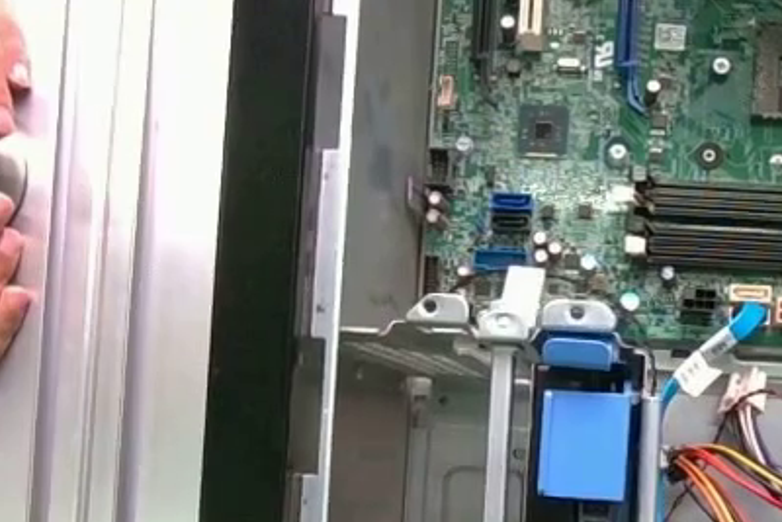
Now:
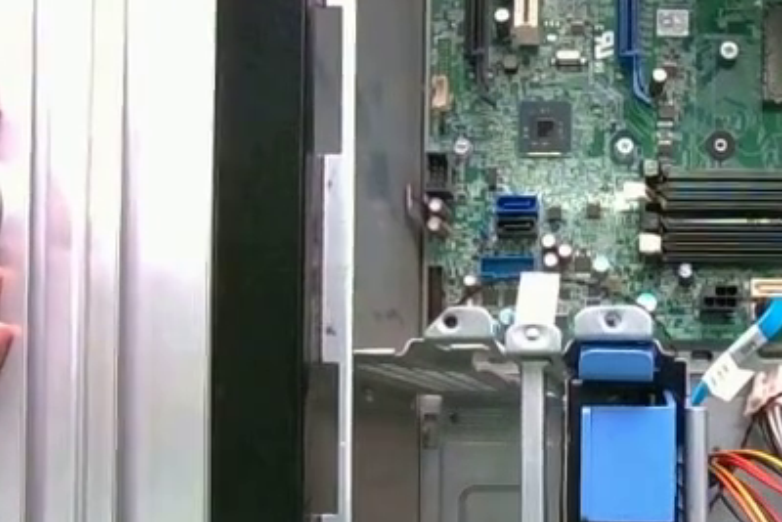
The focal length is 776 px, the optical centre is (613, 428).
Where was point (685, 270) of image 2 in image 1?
[667, 272]
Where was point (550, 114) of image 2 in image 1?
[548, 117]
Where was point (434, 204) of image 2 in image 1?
[434, 197]
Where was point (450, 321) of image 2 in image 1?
[429, 306]
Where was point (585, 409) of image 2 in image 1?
[547, 393]
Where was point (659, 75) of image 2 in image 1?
[653, 86]
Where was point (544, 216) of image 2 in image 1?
[537, 213]
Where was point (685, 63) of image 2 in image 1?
[679, 76]
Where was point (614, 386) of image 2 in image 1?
[577, 373]
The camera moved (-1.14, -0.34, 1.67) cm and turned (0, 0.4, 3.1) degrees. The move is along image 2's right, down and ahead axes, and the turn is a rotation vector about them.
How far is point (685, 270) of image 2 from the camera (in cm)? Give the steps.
Same point in image 1: (667, 272)
Lens distortion: small
Corrected for the turn = (667, 272) rotated by (0, -0.4, -3.1) degrees = (653, 270)
Parallax in x = 653 − 685 = -32 px
Pixels from centre = 653 − 613 = 40 px
Depth = (focal length × move right − pixels from centre × move ahead) / parallax = (776 × (-1.14) − 40 × 1.67) / (-32) = (-884.64 − 66.8) / (-32) = -951.44 / (-32) = 29.7 cm
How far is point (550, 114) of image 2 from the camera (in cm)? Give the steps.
Same point in image 1: (548, 117)
Lens distortion: small
Corrected for the turn = (548, 117) rotated by (0, -0.4, -3.1) degrees = (526, 121)
Parallax in x = 526 − 550 = -24 px
Pixels from centre = 526 − 613 = -87 px
Depth = (focal length × move right − pixels from centre × move ahead) / parallax = (776 × (-1.14) − (-87) × 1.67) / (-24) = (-884.64 − (-145.29)) / (-24) = -739.35 / (-24) = 30.8 cm
